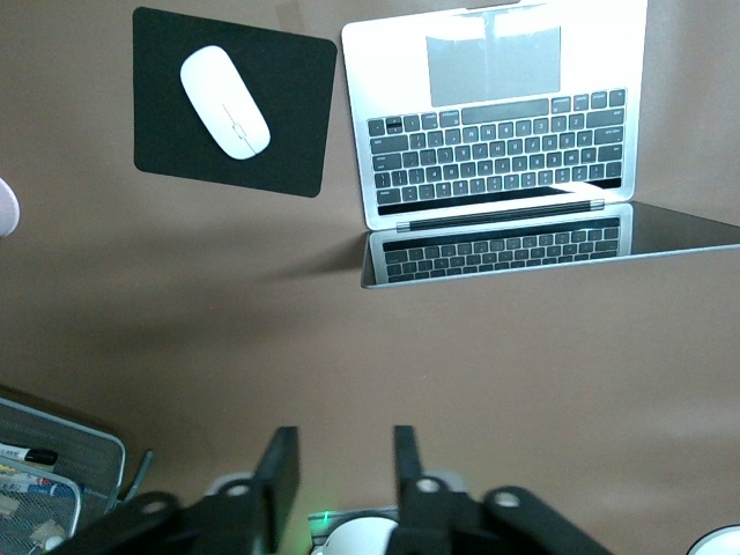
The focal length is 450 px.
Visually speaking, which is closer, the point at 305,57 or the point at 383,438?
the point at 305,57

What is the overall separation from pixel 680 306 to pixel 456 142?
1.147 ft

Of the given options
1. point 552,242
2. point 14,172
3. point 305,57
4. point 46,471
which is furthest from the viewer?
point 46,471

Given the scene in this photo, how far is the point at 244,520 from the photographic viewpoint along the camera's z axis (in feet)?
0.326

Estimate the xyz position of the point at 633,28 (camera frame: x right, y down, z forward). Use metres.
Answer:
(0.261, -0.256, 0.447)

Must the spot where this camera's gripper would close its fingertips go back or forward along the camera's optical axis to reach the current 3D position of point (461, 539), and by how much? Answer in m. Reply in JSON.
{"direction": "back", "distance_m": 0.059}

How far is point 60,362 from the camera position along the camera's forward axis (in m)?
0.573

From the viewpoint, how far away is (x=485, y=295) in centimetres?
54.4

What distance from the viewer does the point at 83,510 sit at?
58.4cm

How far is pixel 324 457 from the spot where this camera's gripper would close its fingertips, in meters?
0.494

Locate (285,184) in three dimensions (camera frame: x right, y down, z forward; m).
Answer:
(-0.099, -0.109, 0.500)

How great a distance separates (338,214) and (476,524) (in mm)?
431

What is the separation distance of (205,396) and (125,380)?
105 millimetres

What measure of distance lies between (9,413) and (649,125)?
82.0cm

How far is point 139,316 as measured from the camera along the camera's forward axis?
55.2 centimetres

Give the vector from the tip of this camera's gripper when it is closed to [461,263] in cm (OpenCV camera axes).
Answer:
(9.0, -8.0, 24.3)

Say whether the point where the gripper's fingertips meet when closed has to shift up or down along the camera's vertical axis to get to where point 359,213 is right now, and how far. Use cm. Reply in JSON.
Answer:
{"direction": "up", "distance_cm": 14.1}

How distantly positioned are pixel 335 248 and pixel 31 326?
0.398 m

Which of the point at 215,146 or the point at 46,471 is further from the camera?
the point at 46,471

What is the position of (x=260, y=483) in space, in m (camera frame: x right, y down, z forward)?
(-0.031, 0.055, 0.122)

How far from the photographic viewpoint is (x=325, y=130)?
1.580ft

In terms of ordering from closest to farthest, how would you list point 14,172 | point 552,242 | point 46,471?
point 552,242 → point 14,172 → point 46,471

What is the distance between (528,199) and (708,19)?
242mm

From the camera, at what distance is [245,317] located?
0.552 metres

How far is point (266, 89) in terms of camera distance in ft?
1.535

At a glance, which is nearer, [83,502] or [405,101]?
[405,101]

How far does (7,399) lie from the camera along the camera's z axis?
551 millimetres
